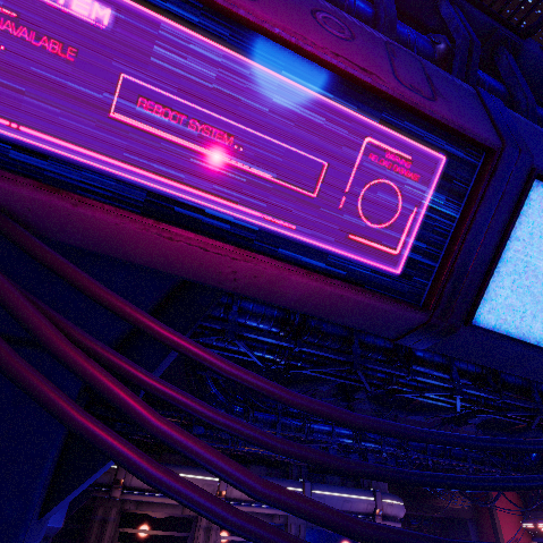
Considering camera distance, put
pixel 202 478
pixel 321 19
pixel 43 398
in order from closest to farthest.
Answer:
1. pixel 43 398
2. pixel 321 19
3. pixel 202 478

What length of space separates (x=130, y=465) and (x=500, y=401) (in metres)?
8.59

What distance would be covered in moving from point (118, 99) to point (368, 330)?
2646 mm

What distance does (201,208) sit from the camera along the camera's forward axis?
249 centimetres

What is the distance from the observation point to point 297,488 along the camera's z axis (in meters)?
20.0

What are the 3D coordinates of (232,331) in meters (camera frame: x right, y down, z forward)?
(-0.65, 1.01, 6.03)

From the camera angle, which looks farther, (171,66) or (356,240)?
(356,240)

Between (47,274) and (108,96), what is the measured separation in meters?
2.94

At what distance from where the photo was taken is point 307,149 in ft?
8.51

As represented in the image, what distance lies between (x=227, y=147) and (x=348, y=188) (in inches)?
37.1

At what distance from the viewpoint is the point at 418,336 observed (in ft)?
10.7

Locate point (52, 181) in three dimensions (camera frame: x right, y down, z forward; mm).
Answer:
(-1354, -551, 2237)

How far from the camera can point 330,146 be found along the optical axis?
8.63 ft

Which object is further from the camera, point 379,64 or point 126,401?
point 379,64

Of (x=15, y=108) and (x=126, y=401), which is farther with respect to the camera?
(x=15, y=108)

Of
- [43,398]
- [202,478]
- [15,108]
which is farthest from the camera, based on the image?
[202,478]

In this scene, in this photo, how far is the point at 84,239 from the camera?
249cm

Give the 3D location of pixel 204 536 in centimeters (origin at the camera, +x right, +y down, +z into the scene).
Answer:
(-334, 1322, 1777)

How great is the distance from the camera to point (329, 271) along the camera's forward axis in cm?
283

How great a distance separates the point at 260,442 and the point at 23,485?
251 cm

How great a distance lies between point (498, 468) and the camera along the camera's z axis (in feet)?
57.6

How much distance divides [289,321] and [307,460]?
4.25 metres

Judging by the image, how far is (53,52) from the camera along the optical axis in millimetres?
2109
